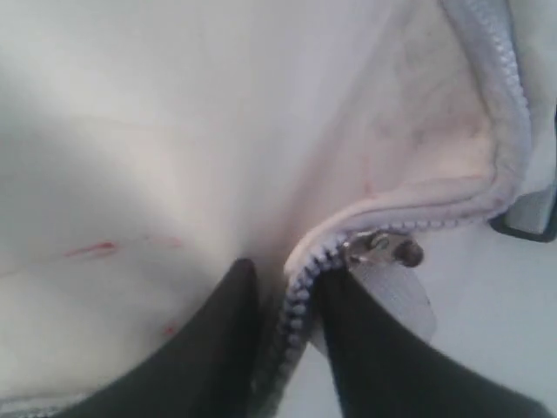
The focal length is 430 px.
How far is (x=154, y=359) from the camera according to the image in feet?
0.244

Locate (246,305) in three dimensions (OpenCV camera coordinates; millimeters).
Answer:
(-7, 27, 102)

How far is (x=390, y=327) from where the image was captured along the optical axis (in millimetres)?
82

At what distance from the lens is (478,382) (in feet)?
0.207

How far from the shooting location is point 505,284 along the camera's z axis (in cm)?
21.4

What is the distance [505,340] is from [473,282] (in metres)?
0.035

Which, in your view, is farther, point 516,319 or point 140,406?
point 516,319

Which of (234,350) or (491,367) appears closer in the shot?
(234,350)

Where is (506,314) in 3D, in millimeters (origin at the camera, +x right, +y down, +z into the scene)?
(115, 63, 218)

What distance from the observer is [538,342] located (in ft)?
0.717

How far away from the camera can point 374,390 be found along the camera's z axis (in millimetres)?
64

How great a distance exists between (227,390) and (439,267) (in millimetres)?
163

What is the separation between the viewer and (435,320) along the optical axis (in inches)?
8.58

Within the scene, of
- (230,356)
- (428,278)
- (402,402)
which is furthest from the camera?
(428,278)

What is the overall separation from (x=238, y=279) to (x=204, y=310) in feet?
0.049

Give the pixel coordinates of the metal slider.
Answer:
(379,247)

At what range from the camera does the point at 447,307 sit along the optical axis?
0.714 ft
